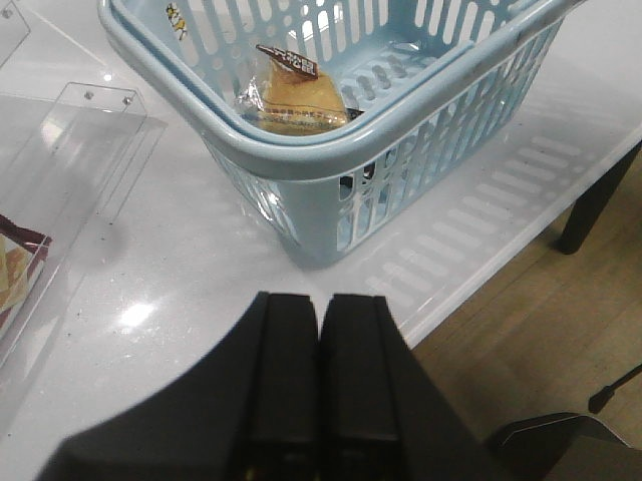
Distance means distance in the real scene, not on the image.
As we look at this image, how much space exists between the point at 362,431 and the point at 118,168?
1.530ft

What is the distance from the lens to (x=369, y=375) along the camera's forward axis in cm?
8.4

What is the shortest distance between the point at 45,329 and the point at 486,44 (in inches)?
15.07

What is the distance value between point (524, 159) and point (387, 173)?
178 mm

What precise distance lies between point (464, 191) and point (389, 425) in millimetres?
386

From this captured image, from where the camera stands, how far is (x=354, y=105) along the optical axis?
1.619 feet

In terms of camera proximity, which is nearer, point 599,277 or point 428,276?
point 428,276

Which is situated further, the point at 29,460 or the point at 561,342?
the point at 561,342

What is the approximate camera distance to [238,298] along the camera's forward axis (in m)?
0.399

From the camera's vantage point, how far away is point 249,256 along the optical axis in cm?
41.9

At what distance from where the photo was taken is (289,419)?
74 mm

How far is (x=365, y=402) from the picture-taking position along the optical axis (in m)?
0.077

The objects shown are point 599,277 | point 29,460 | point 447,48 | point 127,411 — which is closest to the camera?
point 127,411

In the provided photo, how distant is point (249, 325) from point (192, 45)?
0.344 meters

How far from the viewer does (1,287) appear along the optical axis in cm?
38.3

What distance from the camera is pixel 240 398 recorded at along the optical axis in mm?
74

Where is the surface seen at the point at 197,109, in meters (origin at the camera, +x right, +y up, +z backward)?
(-0.065, 0.057, -0.257)

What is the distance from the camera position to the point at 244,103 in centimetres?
38.7

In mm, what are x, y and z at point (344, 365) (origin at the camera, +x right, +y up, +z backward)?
(4, -26, -86)

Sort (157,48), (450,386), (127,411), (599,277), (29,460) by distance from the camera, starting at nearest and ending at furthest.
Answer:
(127,411)
(157,48)
(29,460)
(450,386)
(599,277)

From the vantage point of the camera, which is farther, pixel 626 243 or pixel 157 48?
pixel 626 243

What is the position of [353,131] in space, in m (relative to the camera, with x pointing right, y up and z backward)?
(0.016, 0.043, -0.241)

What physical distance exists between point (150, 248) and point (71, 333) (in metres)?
0.090
